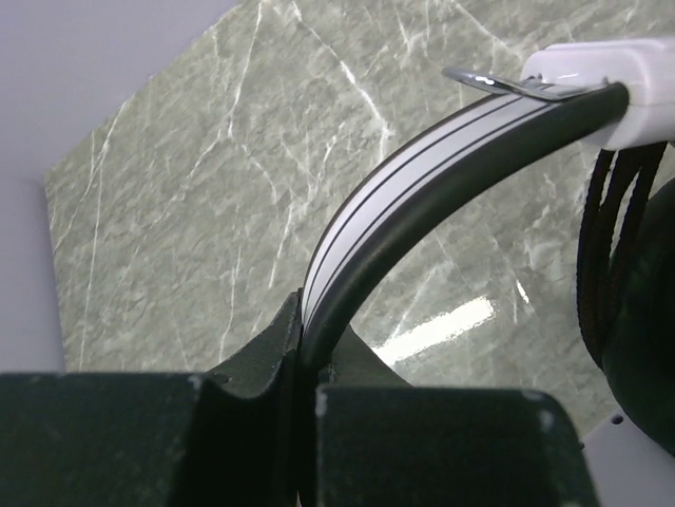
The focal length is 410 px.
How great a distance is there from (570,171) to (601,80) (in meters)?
0.245

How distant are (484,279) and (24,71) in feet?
1.817

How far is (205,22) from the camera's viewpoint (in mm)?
495

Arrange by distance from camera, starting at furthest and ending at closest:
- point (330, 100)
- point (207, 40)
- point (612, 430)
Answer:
point (207, 40) → point (330, 100) → point (612, 430)

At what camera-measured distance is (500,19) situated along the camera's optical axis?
0.337 m

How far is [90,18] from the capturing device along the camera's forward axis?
17.72 inches

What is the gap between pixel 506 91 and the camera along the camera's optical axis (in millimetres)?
92

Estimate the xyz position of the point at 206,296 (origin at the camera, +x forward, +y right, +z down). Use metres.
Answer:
(0.424, -0.133, 0.041)

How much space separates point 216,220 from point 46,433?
422 millimetres

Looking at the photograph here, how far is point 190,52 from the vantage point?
1.668 feet

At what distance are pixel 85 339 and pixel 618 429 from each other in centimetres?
53.8

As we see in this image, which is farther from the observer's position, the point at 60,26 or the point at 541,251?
the point at 60,26

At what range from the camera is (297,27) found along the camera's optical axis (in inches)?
17.11

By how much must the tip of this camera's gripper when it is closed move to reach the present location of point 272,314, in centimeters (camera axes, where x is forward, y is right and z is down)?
(23.4, -5.3, 3.6)

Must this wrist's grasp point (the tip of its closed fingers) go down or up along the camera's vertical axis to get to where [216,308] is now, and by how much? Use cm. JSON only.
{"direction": "down", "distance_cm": 3.5}

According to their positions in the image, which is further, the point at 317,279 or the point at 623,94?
the point at 317,279

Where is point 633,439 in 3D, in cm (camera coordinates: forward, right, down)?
(25.0, 18.2, 11.2)

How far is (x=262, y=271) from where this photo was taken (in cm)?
39.8

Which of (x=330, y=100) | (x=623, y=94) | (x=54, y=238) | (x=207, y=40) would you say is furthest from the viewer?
(x=54, y=238)

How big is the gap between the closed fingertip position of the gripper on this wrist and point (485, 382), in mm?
196

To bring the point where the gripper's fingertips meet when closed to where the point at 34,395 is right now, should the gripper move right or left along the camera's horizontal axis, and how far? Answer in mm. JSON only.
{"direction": "left", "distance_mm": 18}

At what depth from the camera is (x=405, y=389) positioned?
0.033 m

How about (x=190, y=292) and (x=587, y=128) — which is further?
(x=190, y=292)

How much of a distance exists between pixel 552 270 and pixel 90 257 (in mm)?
521

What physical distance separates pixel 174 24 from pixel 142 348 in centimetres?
37.9

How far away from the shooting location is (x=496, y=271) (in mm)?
303

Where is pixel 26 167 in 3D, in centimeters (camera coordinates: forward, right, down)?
(59.4, -45.0, -12.9)
